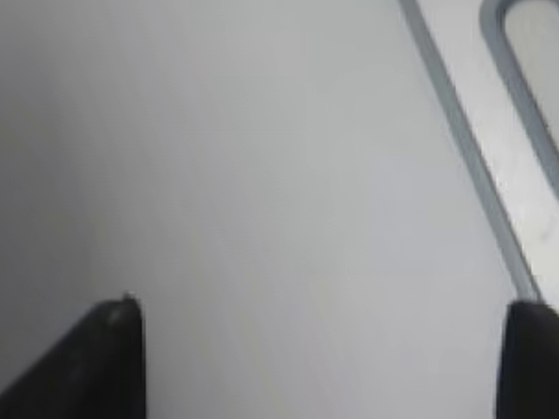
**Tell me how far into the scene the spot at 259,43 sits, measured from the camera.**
41 cm

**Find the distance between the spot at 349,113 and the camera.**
39 cm

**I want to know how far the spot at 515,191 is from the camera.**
36 cm

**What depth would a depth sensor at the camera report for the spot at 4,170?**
45 cm

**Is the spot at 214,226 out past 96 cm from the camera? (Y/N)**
N

